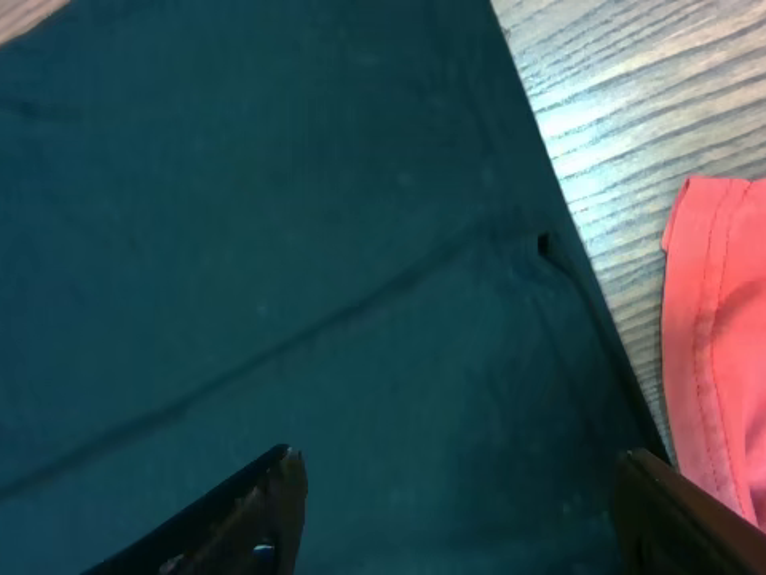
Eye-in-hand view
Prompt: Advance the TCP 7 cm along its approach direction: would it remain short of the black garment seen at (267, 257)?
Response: yes

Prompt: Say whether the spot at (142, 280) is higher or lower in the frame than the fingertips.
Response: higher

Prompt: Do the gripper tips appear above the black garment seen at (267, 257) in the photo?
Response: no

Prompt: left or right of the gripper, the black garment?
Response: left

